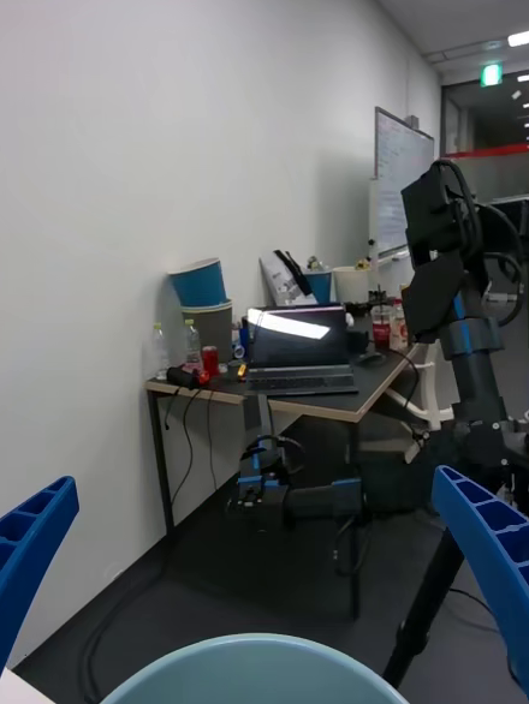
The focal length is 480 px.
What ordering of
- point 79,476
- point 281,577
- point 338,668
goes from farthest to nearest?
point 281,577 → point 79,476 → point 338,668

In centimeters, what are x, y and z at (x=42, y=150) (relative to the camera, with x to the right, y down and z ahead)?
(-59.9, -54.4, 124.7)

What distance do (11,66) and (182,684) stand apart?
141.1 centimetres

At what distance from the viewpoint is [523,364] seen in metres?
3.58

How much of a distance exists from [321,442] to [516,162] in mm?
4681

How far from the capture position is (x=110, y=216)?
146.8 centimetres

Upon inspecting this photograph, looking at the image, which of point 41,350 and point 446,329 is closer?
point 446,329

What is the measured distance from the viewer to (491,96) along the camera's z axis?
5706 mm

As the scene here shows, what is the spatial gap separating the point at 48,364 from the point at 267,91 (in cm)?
168.5

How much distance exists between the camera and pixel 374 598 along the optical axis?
152.5 cm

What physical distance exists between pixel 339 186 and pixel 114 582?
2.61 meters

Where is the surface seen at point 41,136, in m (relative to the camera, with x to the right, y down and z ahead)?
(-0.599, -0.581, 1.241)

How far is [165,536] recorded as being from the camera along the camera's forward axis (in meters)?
1.84

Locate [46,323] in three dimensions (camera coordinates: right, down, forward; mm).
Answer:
(-612, -79, 1304)

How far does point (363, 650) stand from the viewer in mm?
1348

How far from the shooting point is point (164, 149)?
65.17 inches

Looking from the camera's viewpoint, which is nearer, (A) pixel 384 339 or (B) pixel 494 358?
(A) pixel 384 339

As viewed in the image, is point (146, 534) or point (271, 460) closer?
point (271, 460)

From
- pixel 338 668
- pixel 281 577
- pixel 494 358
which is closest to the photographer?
pixel 338 668

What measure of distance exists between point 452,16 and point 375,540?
4354mm

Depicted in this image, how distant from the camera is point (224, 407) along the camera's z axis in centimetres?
208.6

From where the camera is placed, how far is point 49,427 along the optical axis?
1.34m

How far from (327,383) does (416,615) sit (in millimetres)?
803
